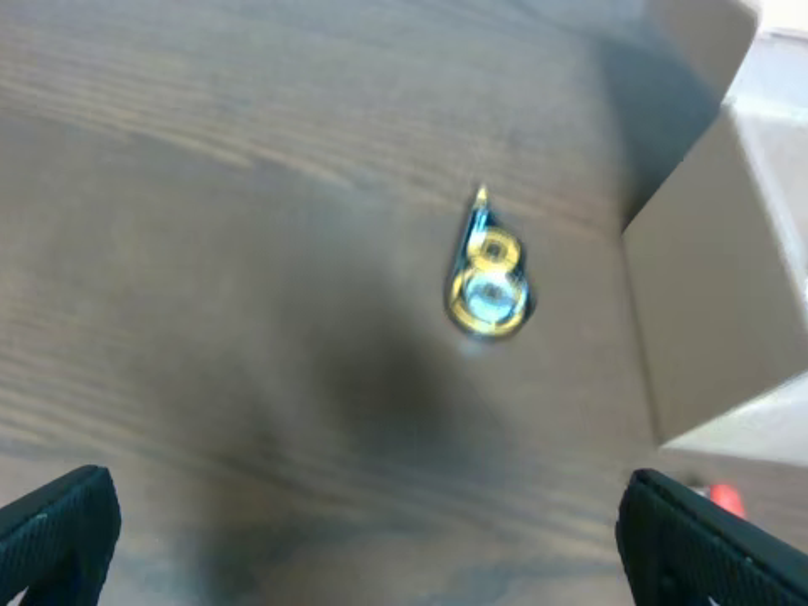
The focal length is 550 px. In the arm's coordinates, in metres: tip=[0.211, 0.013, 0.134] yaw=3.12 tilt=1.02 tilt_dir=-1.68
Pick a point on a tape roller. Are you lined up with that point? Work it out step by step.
Tape roller: at (489, 293)
Going straight down, the gripper lands at: (314, 578)
Gap right in the picture ≈ 0.083 m
Gap up in the picture ≈ 0.133 m
Picture right, in the arm's axes = (cos(yaw), sin(yaw)) = (cos(3.12), sin(3.12)) = (-1.000, 0.022)
Picture up, in the arm's axes = (-sin(yaw), cos(yaw)) = (-0.022, -1.000)
Move = gap right · picture right + gap up · picture up = 0.083 · (-1.000, 0.022) + 0.133 · (-0.022, -1.000) = (-0.086, -0.131) m
Target = tip + move = (0.211, 0.013) + (-0.086, -0.131) = (0.125, -0.118) m
Length of the move = √((-0.086)² + (-0.131)²) = 0.157 m
Lined up (within 0.02 m)? 0.157 ≥ 0.02, so no
